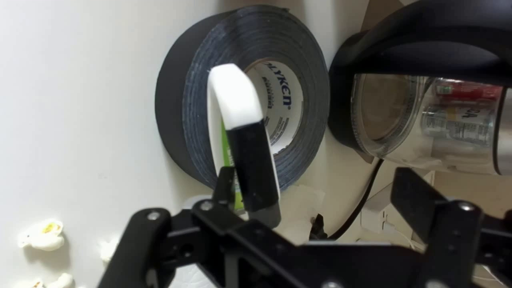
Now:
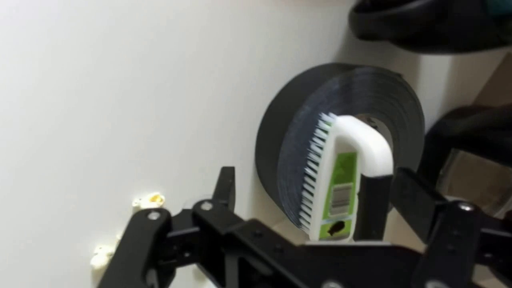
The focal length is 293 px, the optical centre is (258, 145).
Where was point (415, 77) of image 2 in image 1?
[301, 10]
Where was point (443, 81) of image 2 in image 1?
[331, 12]
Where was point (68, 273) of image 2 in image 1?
out of view
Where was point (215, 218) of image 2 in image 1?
on the gripper
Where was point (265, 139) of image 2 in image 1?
[166, 115]
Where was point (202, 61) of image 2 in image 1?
[52, 41]
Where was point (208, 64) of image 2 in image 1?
[62, 44]
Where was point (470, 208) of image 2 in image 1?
on the gripper
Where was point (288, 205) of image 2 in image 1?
[213, 177]
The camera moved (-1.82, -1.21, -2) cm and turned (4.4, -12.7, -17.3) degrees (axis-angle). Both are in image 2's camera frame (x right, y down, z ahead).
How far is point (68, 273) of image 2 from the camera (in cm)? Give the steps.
In image 1: out of view, so can't triangulate
Depth by eye ≈ 23.8 cm
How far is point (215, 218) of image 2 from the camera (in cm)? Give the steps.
In image 1: it moves with the camera, so can't triangulate
Depth by eye ≈ 10.7 cm
